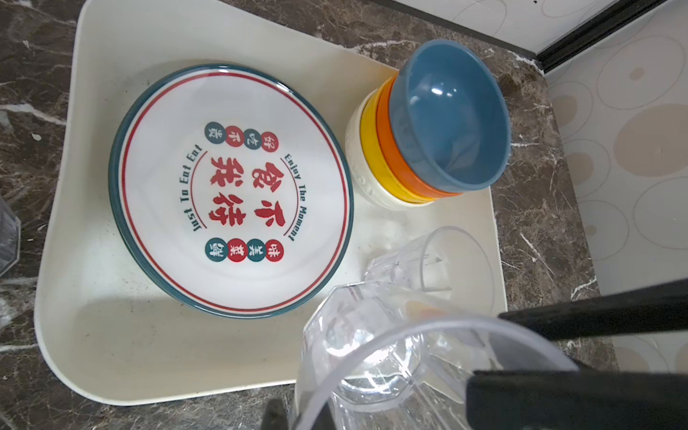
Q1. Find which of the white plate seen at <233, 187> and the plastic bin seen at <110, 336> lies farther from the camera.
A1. the white plate

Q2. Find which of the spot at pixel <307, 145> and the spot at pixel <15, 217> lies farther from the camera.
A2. the spot at pixel <307, 145>

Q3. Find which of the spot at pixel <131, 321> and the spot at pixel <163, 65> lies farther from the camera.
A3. the spot at pixel <163, 65>

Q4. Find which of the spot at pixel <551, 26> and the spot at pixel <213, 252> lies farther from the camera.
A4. the spot at pixel <551, 26>

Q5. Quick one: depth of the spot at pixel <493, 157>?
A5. about 301 mm

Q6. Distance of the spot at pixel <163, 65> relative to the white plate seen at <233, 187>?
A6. about 109 mm

